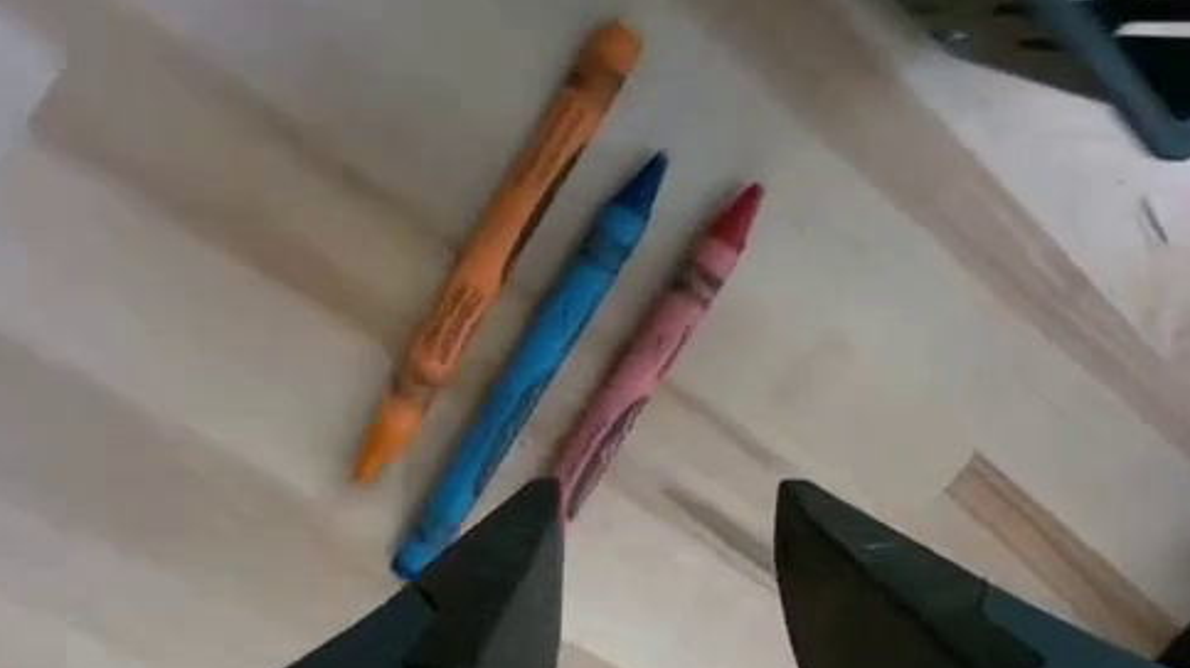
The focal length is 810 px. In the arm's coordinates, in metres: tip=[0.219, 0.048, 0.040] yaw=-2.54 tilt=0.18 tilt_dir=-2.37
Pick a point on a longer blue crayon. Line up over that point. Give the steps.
Longer blue crayon: at (614, 235)
Spot straight below the gripper: (623, 399)
Offset right in the image ≈ -0.002 m
Offset up in the image ≈ 0.031 m
Image right, in the arm's axes = (cos(yaw), sin(yaw)) = (cos(-2.54), sin(-2.54)) = (-0.824, -0.566)
Image up, in the arm's axes = (-sin(yaw), cos(yaw)) = (0.566, -0.824)
Move = offset right × image right + offset up × image up = -0.002 × (-0.824, -0.566) + 0.031 × (0.566, -0.824) = (0.019, -0.024) m
New position = tip + move = (0.219, 0.048) + (0.019, -0.024) = (0.238, 0.024) m
Distance to move = √(0.019² + (-0.024)²) = 0.031 m
Lined up to begin with (within 0.02 m)? 0.031 ≥ 0.02, so no
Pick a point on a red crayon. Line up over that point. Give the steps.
Red crayon: at (676, 316)
Spot straight below the gripper: (623, 399)
Offset right in the image ≈ 0.010 m
Offset up in the image ≈ 0.016 m
Image right, in the arm's axes = (cos(yaw), sin(yaw)) = (cos(-2.54), sin(-2.54)) = (-0.824, -0.566)
Image up, in the arm's axes = (-sin(yaw), cos(yaw)) = (0.566, -0.824)
Move = offset right × image right + offset up × image up = 0.010 × (-0.824, -0.566) + 0.016 × (0.566, -0.824) = (0.001, -0.019) m
New position = tip + move = (0.219, 0.048) + (0.001, -0.019) = (0.220, 0.029) m
Distance to move = √(0.001² + (-0.019)²) = 0.019 m
Lined up to begin with (within 0.02 m)? 0.019 < 0.02, so yes
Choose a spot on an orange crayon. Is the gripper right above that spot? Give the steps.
Orange crayon: at (609, 52)
Spot straight below the gripper: (623, 399)
Offset right in the image ≈ -0.002 m
Offset up in the image ≈ 0.062 m
Image right, in the arm's axes = (cos(yaw), sin(yaw)) = (cos(-2.54), sin(-2.54)) = (-0.824, -0.566)
Image up, in the arm's axes = (-sin(yaw), cos(yaw)) = (0.566, -0.824)
Move = offset right × image right + offset up × image up = -0.002 × (-0.824, -0.566) + 0.062 × (0.566, -0.824) = (0.037, -0.050) m
New position = tip + move = (0.219, 0.048) + (0.037, -0.050) = (0.256, -0.002) m
Distance to move = √(0.037² + (-0.050)²) = 0.062 m
Lined up (within 0.02 m)? 0.062 ≥ 0.02, so no
